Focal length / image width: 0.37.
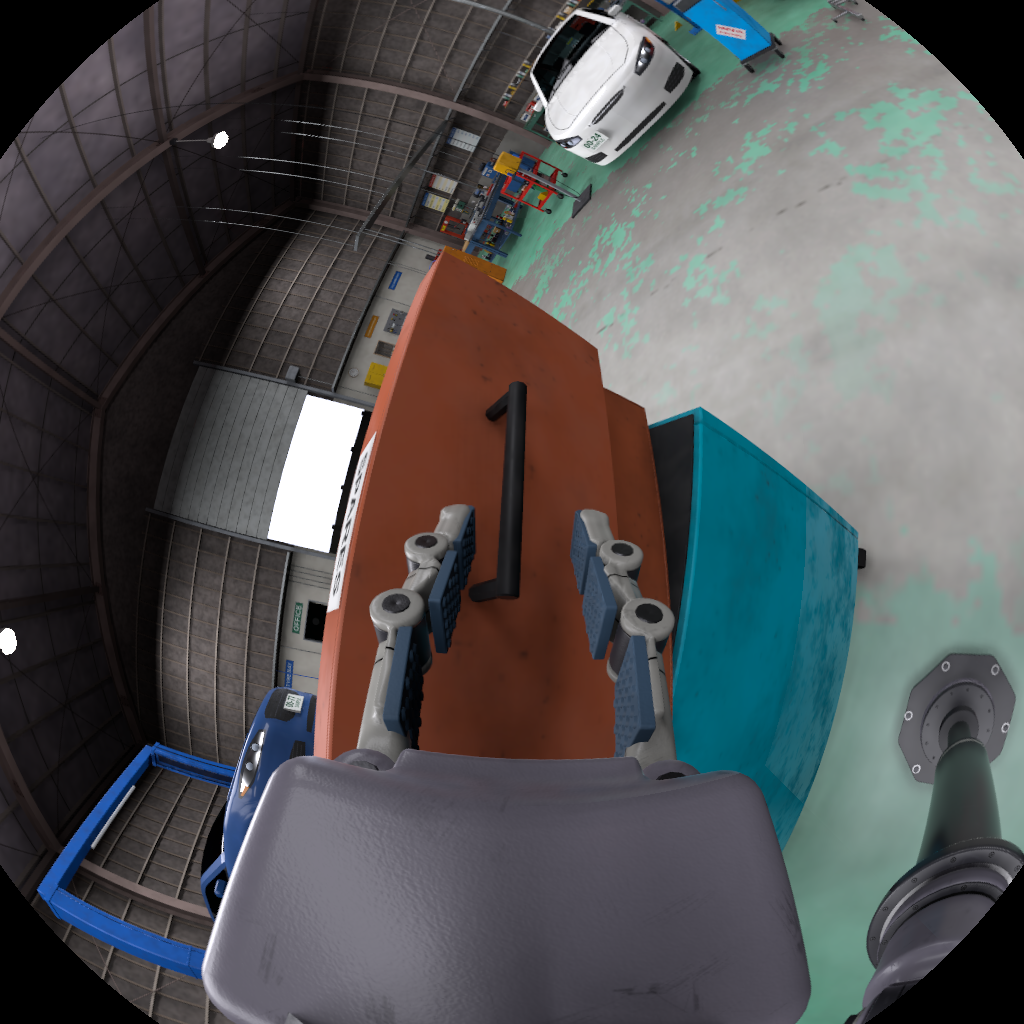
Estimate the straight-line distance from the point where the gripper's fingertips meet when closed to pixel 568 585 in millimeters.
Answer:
115

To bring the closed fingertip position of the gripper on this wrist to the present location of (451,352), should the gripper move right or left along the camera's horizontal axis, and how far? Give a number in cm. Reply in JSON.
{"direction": "left", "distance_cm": 4.7}

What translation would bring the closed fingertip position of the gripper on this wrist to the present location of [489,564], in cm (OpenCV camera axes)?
(-1.7, 1.4, 7.2)

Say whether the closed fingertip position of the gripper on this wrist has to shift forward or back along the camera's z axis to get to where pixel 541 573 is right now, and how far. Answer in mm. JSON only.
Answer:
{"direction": "forward", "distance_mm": 94}

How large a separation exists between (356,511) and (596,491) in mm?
187

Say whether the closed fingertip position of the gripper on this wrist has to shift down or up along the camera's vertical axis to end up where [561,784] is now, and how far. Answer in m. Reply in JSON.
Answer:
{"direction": "down", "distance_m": 0.023}

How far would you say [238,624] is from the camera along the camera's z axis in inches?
296.95

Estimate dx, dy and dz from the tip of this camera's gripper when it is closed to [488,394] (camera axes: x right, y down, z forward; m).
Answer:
(-0.021, -0.098, 0.115)

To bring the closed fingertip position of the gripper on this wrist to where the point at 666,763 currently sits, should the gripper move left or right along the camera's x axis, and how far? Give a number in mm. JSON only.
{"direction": "right", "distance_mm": 24}

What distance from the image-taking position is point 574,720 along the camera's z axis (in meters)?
0.211

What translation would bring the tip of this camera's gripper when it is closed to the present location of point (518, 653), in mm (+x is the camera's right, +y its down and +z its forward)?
(-1, 65, 65)

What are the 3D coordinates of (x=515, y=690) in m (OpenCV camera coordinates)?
(0.002, 0.100, 0.194)

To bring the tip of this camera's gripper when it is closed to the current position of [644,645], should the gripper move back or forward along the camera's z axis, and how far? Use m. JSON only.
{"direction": "back", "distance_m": 0.056}

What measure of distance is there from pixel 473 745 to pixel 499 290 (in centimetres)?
35.8

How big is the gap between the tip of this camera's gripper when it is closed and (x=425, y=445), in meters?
0.104

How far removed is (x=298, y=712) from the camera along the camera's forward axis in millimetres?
2411

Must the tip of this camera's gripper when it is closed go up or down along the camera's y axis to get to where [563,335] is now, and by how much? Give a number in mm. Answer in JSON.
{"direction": "up", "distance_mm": 195}

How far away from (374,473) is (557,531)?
0.418 feet

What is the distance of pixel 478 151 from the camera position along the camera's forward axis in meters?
7.071

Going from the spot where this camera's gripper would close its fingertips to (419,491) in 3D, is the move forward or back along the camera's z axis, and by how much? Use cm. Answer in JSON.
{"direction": "forward", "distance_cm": 5.9}
